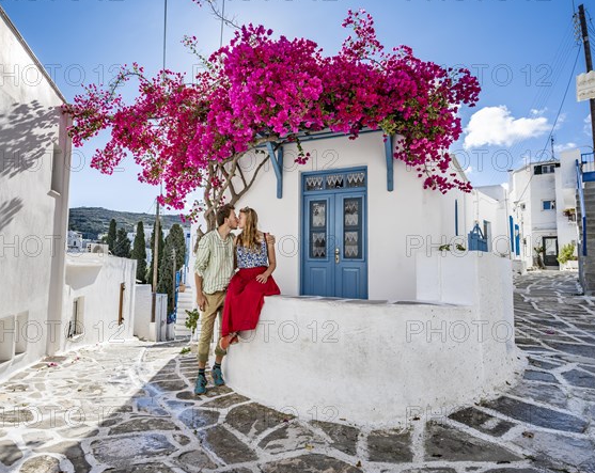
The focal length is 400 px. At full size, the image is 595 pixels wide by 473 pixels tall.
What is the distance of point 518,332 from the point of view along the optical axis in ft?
25.6

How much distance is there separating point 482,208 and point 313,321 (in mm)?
10692

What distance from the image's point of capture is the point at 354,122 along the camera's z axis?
5044mm

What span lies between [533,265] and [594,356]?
2573cm

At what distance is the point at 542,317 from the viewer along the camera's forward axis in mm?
9136

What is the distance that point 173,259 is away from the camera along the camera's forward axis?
29122 mm

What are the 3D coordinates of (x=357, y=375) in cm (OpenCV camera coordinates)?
(60, 140, 409)

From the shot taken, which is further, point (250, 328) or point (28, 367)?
point (28, 367)

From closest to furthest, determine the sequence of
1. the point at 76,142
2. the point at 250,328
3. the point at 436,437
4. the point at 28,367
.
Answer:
the point at 436,437, the point at 250,328, the point at 28,367, the point at 76,142

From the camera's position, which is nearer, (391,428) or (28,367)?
(391,428)

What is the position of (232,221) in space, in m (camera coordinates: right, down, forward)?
(-0.80, -0.19, 4.93)

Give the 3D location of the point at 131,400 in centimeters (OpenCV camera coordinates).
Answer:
(-195, 193, 475)

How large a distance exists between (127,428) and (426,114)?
4.88 m

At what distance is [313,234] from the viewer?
6.70m

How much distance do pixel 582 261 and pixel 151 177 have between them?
40.3 ft

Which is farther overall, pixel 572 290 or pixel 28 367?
pixel 572 290

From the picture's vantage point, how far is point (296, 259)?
21.9 feet

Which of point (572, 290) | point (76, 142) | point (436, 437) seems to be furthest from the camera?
point (572, 290)

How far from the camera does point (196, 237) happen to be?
7.34 meters

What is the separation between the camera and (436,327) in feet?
13.6

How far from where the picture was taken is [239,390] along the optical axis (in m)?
4.88

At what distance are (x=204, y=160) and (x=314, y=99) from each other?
1944 mm

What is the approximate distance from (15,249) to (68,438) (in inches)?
139
